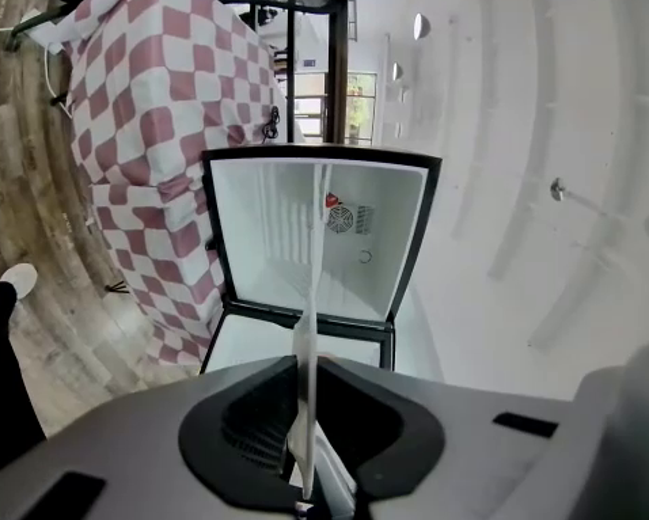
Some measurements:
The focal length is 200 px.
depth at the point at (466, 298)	273.3 centimeters.
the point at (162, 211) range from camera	32.2 centimeters.
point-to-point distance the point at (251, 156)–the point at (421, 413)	41.7 centimeters.
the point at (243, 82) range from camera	46.3 centimeters.
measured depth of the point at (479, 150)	264.7 centimeters.
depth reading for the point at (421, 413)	5.5 centimeters.
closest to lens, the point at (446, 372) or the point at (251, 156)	The point at (251, 156).
